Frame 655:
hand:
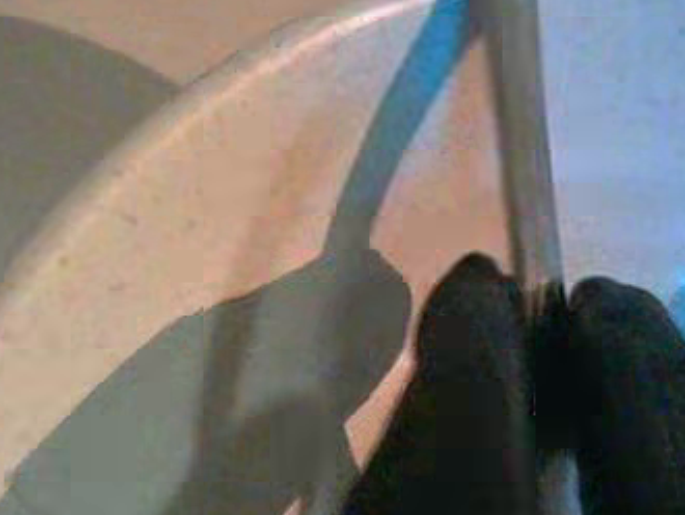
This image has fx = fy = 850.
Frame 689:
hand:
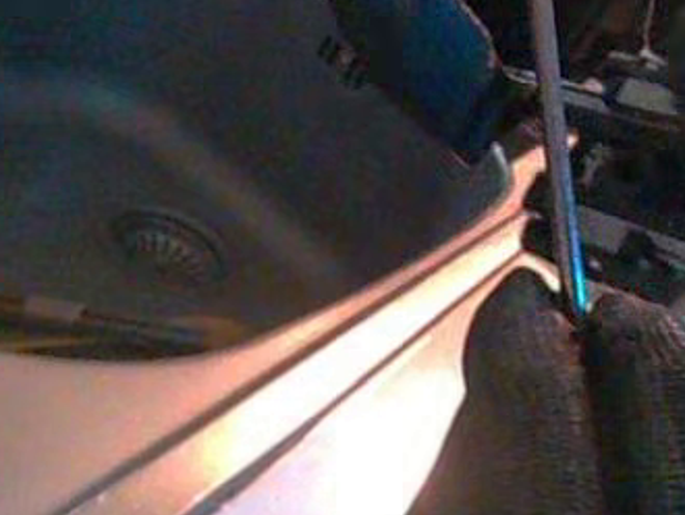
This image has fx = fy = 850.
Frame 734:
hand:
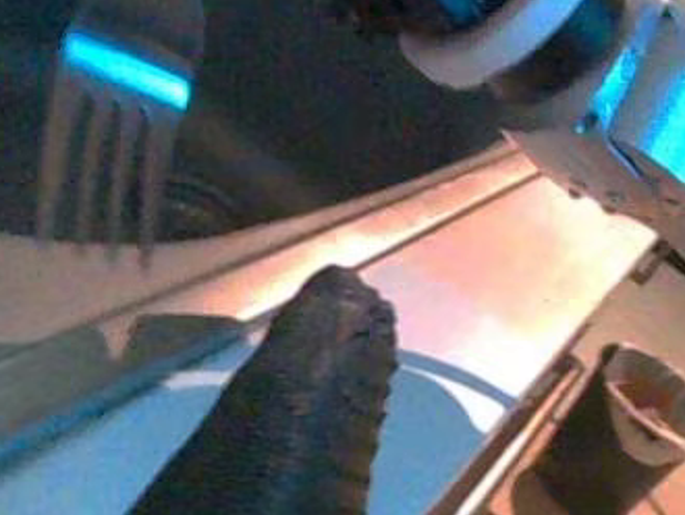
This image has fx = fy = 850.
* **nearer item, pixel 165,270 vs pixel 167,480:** pixel 167,480
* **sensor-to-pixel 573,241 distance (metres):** 0.412
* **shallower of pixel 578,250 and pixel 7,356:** pixel 7,356
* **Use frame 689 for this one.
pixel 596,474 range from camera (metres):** 0.064
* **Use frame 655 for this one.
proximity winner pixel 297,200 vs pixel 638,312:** pixel 638,312
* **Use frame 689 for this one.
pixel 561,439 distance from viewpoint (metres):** 0.065
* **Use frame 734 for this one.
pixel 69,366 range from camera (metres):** 0.205
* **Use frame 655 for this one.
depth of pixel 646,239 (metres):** 0.122
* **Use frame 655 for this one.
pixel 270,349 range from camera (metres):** 0.111
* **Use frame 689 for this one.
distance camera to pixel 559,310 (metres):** 0.087
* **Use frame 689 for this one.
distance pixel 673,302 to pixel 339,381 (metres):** 0.126
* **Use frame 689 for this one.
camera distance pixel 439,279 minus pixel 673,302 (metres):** 0.177
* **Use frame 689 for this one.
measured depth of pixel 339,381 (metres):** 0.293
